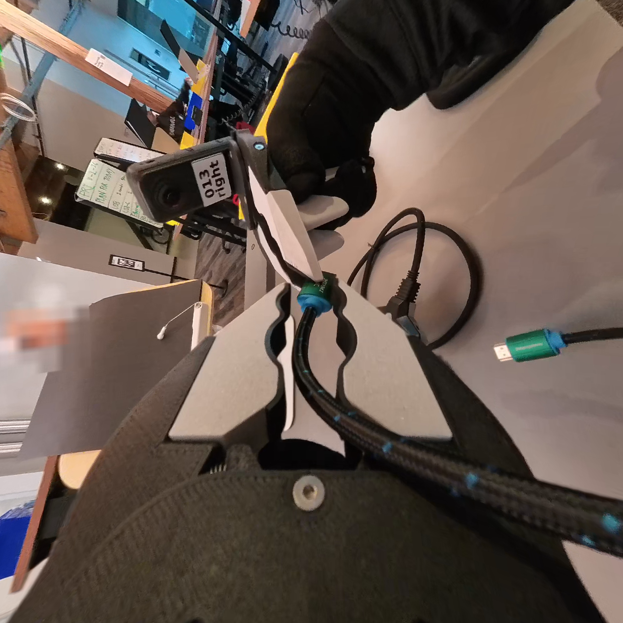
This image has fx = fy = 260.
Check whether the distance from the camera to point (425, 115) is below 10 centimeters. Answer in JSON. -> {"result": false}
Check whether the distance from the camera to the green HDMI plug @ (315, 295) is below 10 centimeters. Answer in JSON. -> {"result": false}
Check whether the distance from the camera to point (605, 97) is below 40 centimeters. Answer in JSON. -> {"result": true}
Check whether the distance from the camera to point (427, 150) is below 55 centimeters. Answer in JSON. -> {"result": true}
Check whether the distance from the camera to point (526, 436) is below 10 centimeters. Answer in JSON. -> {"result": false}
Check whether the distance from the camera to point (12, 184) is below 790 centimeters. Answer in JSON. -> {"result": true}
